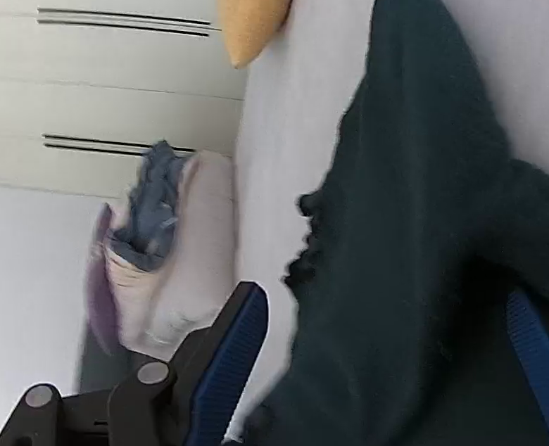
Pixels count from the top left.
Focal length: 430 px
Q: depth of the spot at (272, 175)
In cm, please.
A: Around 69.2 cm.
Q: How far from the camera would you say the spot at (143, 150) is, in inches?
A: Around 96.4 in.
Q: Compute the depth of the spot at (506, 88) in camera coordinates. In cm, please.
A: Around 13.5 cm.
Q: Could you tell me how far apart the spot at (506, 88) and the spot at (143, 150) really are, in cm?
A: Around 249.4 cm.
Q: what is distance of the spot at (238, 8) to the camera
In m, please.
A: Around 0.584 m.
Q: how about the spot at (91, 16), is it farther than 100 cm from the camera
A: Yes.
